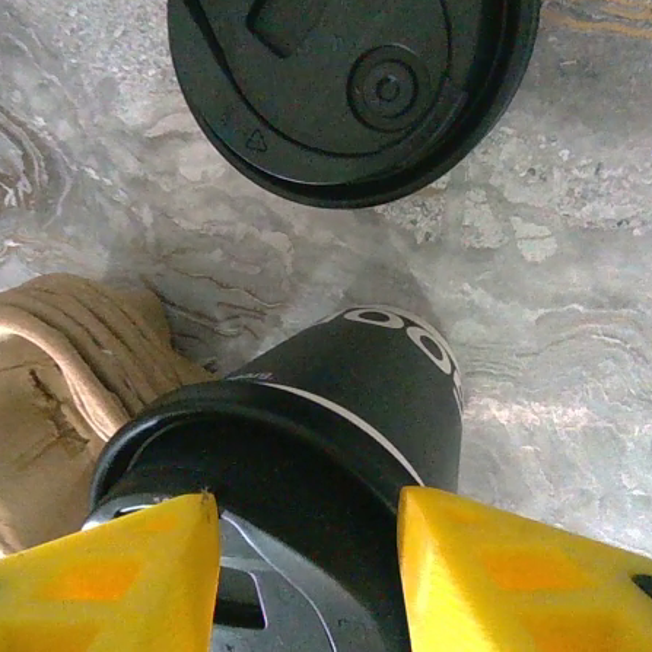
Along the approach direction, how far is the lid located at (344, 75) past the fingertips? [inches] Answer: 2.6 inches.
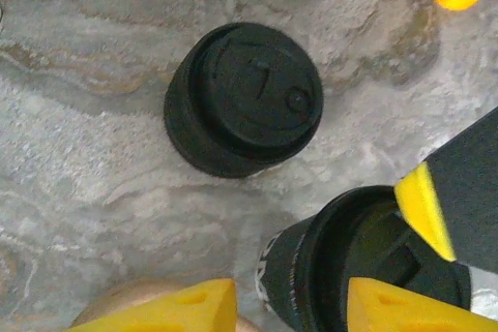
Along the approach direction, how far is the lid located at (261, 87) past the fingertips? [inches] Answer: 6.1 inches.
